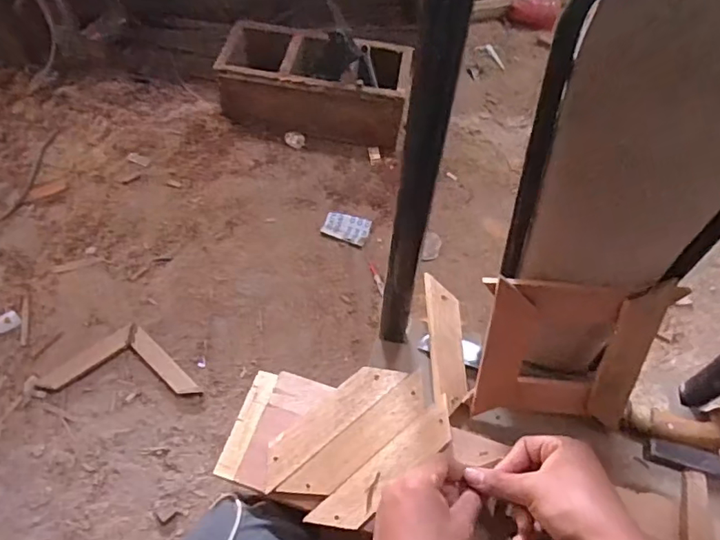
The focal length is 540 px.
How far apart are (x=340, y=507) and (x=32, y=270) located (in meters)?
0.94

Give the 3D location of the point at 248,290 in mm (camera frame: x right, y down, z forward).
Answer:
(-229, 42, 1108)

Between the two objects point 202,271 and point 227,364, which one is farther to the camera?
point 202,271

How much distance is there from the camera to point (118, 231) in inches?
46.08

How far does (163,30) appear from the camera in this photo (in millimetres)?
1492

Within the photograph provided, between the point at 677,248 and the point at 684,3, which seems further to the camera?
the point at 677,248

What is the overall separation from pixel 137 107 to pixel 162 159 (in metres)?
0.18

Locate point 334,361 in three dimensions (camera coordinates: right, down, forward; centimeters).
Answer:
(-5.0, 17.8, 105.1)

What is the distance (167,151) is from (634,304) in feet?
3.58

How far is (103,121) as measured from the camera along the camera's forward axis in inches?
51.24

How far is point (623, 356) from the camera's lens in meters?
0.50

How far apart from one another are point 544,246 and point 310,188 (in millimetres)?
850

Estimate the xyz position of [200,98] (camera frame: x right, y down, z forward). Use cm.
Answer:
(-40.7, -43.7, 138.4)

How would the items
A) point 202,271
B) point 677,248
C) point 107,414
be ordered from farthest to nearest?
point 202,271
point 107,414
point 677,248

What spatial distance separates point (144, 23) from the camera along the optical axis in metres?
1.47

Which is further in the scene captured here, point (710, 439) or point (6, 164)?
point (6, 164)

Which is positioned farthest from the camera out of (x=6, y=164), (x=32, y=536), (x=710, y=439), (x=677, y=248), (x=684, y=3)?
(x=6, y=164)

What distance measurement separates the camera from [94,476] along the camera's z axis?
91.6 centimetres

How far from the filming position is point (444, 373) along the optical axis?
0.58 meters

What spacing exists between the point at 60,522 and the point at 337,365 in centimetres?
52.8

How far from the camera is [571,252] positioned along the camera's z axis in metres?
0.47

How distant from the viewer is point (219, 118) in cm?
132.2

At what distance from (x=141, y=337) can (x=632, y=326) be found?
0.87 m
